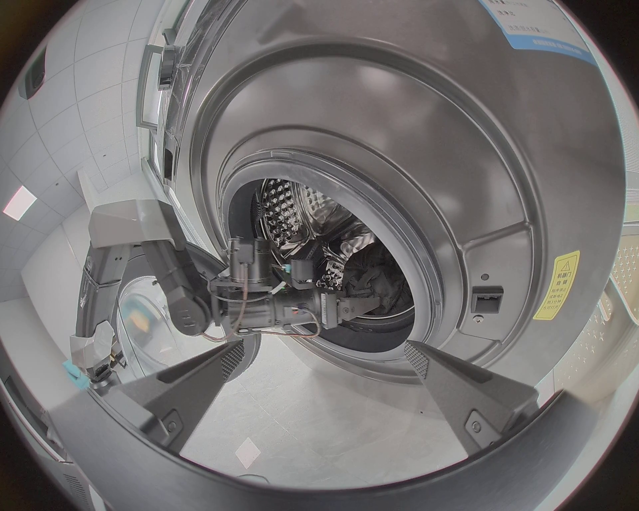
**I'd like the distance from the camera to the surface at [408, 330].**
21.8 centimeters

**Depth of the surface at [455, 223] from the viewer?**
8.1 centimeters

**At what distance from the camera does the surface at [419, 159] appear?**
7.3 centimeters

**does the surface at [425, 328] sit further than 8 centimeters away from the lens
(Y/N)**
Y

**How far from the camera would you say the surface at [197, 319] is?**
18.3 centimeters

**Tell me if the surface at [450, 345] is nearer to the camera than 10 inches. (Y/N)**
Y

